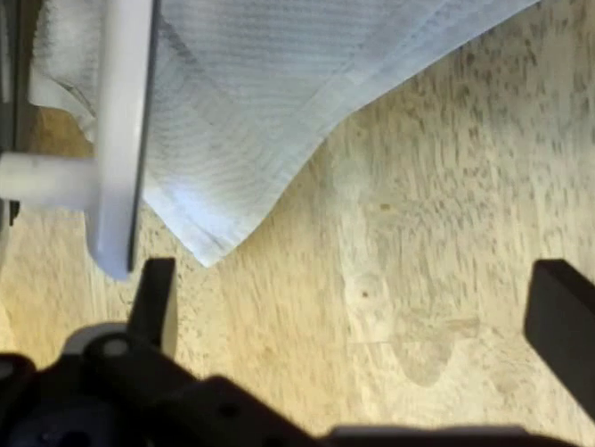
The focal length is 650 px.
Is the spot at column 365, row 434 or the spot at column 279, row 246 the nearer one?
the spot at column 365, row 434

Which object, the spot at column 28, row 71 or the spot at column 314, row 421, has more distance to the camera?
the spot at column 314, row 421

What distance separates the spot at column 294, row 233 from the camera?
33.9 cm

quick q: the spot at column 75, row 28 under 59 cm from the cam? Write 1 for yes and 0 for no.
1

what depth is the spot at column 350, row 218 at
33.4 cm

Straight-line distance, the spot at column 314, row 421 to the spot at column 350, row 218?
11.8 cm

